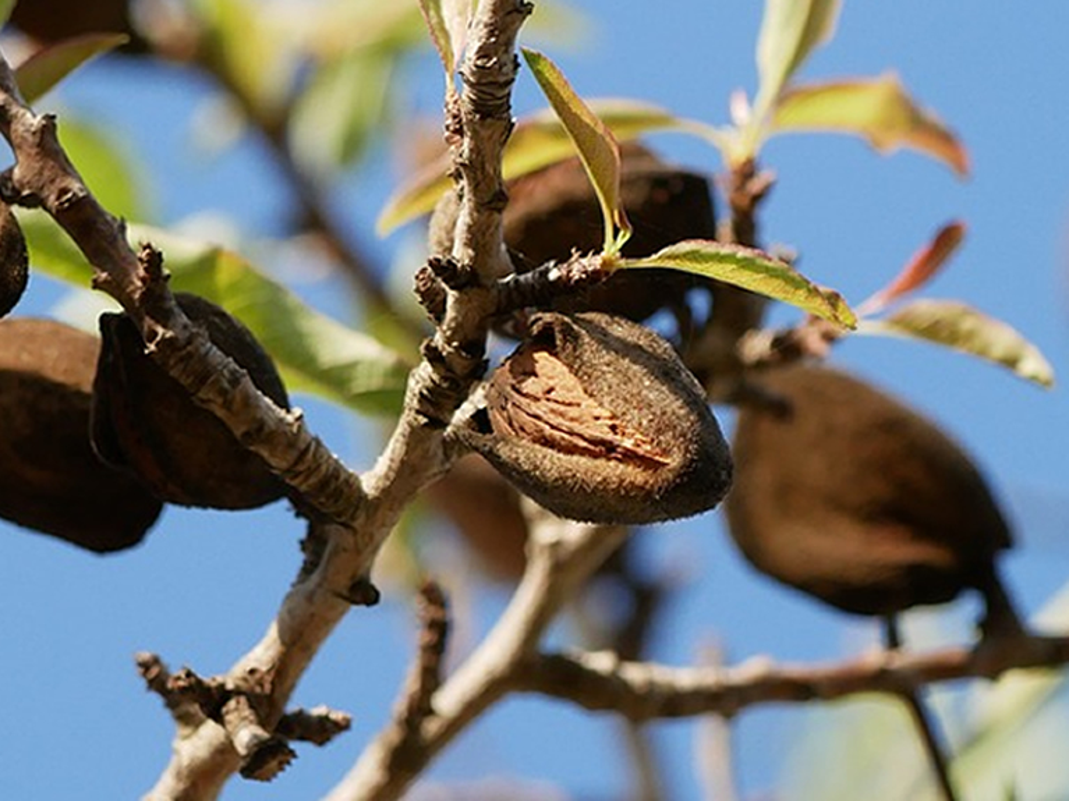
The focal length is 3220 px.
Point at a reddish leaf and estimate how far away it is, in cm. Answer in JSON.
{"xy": [917, 268], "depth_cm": 42.1}
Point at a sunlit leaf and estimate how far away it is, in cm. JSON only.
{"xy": [259, 309], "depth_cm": 40.7}
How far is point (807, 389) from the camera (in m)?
0.466
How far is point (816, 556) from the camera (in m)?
0.450
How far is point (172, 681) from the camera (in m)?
0.359
